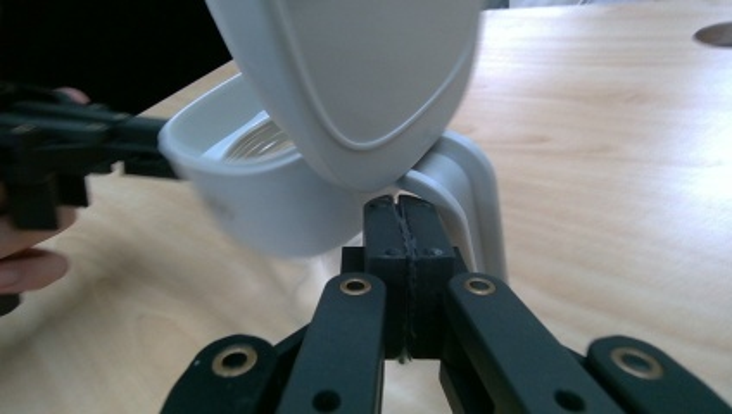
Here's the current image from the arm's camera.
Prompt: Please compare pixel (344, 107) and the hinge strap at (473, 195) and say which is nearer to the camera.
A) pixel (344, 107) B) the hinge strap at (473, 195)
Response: A) pixel (344, 107)

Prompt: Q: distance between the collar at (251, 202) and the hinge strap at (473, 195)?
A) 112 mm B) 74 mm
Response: B) 74 mm

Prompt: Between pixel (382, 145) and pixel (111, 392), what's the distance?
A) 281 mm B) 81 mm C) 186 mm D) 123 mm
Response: C) 186 mm

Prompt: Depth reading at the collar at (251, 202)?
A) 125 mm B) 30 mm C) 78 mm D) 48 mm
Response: A) 125 mm

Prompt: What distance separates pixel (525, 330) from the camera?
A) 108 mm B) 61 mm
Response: B) 61 mm

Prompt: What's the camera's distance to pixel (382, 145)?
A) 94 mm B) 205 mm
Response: A) 94 mm

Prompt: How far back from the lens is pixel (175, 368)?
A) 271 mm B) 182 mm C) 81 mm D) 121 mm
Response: B) 182 mm

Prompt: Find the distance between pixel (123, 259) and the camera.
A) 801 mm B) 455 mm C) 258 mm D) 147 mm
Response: C) 258 mm

